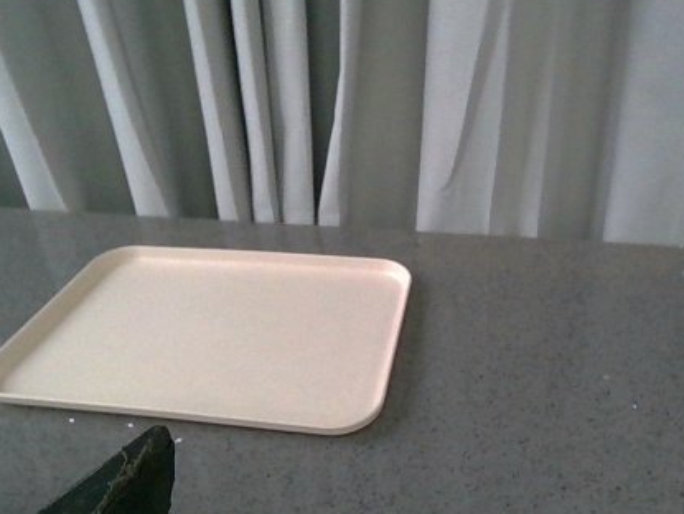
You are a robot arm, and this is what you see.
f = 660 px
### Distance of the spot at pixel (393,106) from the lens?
640 mm

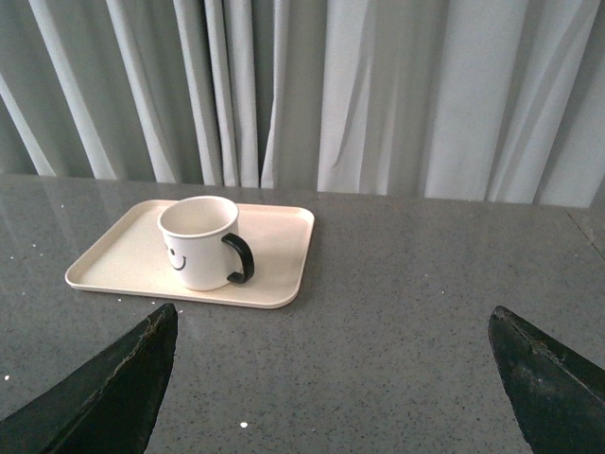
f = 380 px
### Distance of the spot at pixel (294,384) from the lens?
353 mm

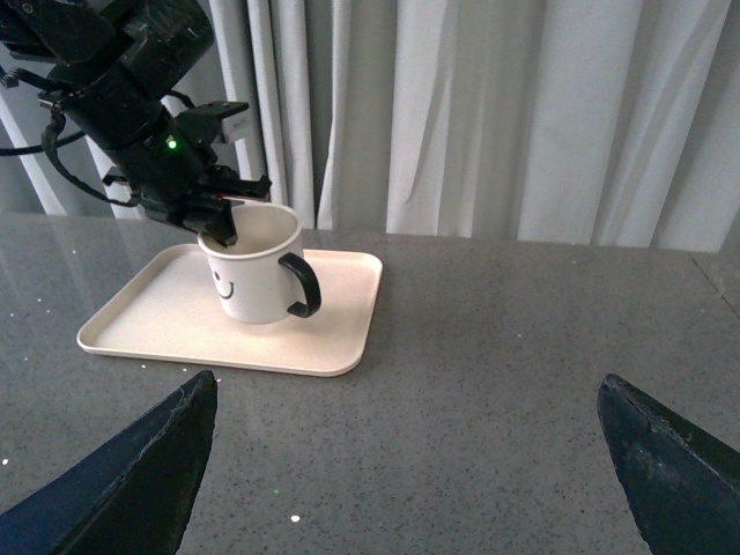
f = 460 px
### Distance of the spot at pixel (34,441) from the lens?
378 mm

